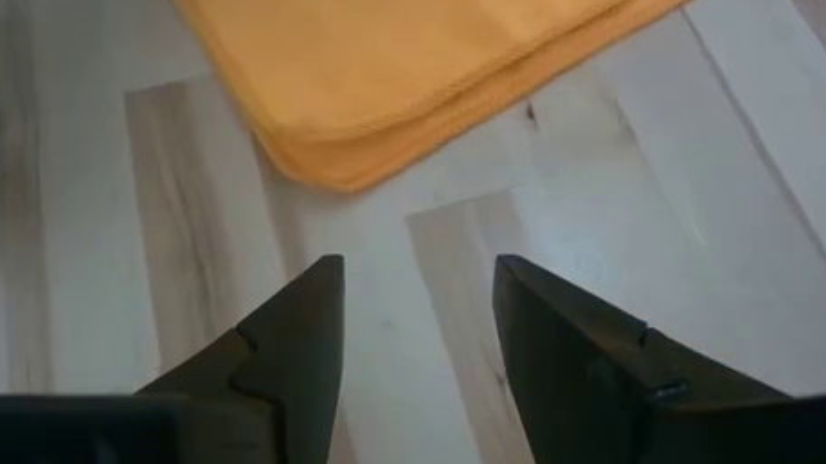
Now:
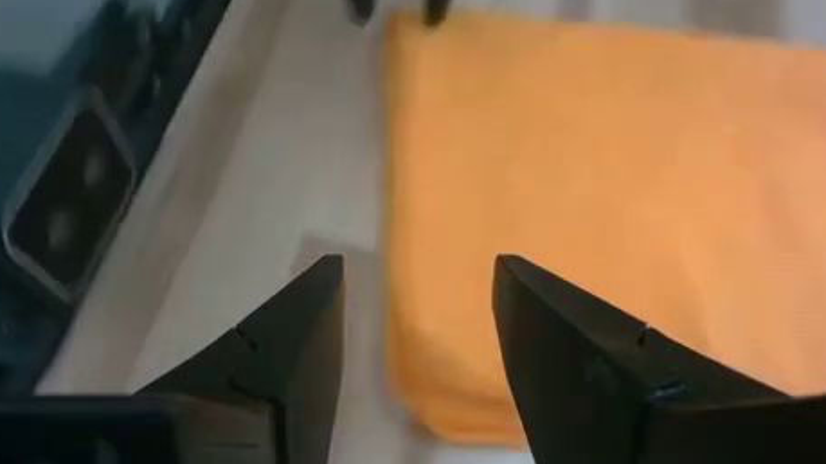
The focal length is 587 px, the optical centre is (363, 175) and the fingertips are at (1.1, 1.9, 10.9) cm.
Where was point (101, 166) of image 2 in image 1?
out of view
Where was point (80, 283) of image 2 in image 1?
out of view
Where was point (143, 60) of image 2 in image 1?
out of view
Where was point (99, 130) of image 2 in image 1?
out of view
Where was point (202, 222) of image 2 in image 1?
[43, 131]
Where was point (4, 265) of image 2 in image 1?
out of view
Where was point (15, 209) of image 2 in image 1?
out of view
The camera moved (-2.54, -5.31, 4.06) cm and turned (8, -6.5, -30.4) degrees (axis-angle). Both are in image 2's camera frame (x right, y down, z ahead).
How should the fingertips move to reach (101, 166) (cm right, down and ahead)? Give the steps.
In image 1: out of view, so can't triangulate
Depth by eye ≈ 15.6 cm
Right of the camera = (x - centre x) × depth / focal length = (101 - 363) × 15.6 / 587 = -7.0 cm
Down from the camera = (y - centre y) × depth / focal length = (166 - 175) × 15.6 / 587 = -0.2 cm
From the fingertips = (right, down, depth) - fingertips = (-7.0, -0.2, 15.6) - (1.1, 1.9, 10.9) = (-8.1, -2.1, 4.7) cm
Would closing now pinch that exact spot? no
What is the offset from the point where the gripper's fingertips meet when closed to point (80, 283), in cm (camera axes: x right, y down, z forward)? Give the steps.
In image 1: out of view, so can't triangulate
Depth by eye ≈ 16.2 cm
Right of the camera = (x - centre x) × depth / focal length = (80 - 363) × 16.2 / 587 = -7.8 cm
Down from the camera = (y - centre y) × depth / focal length = (283 - 175) × 16.2 / 587 = 3.0 cm
From the fingertips = (right, down, depth) - fingertips = (-7.8, 3.0, 16.2) - (1.1, 1.9, 10.9) = (-8.9, 1.1, 5.3) cm
Would closing now pinch that exact spot? no
